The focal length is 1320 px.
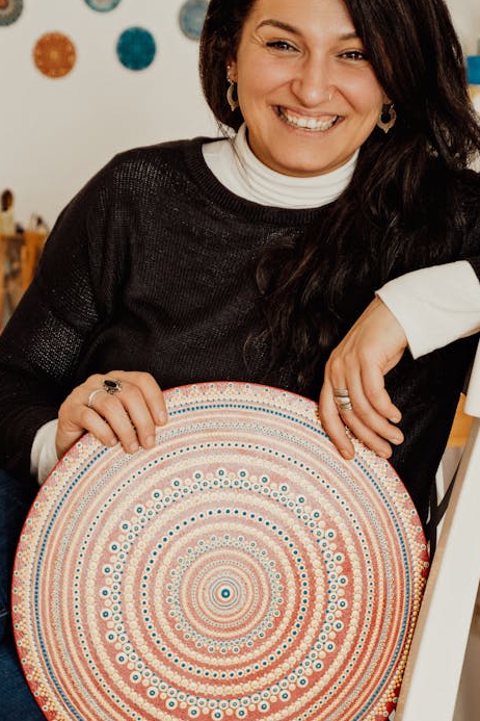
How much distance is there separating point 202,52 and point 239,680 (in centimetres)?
75

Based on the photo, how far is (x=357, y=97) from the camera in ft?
4.55

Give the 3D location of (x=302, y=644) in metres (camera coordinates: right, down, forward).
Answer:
(0.06, 0.26, 1.22)

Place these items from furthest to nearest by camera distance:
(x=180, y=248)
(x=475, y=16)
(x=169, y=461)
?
(x=475, y=16), (x=180, y=248), (x=169, y=461)

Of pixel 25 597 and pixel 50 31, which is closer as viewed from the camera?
pixel 25 597

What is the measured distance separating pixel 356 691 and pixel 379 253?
45cm

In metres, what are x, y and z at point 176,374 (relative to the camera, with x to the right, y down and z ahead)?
(-0.07, 0.01, 1.40)

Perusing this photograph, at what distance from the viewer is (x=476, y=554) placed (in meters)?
1.20

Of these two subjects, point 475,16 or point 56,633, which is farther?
point 475,16

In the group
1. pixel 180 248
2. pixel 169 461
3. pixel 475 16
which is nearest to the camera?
pixel 169 461

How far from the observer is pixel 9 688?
1.27m

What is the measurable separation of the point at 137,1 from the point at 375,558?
5.45 feet

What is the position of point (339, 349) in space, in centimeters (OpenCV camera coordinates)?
(9, -1, 123)

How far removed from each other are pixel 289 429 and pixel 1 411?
38cm

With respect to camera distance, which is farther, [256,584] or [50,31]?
[50,31]

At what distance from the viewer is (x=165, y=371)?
140cm

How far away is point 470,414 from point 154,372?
39 cm

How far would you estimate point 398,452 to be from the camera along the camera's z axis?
135cm

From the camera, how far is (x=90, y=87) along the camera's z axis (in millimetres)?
2560

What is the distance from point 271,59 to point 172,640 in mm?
622

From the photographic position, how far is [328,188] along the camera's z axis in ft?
4.76

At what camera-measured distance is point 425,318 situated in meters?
1.22

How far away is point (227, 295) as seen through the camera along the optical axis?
1410mm
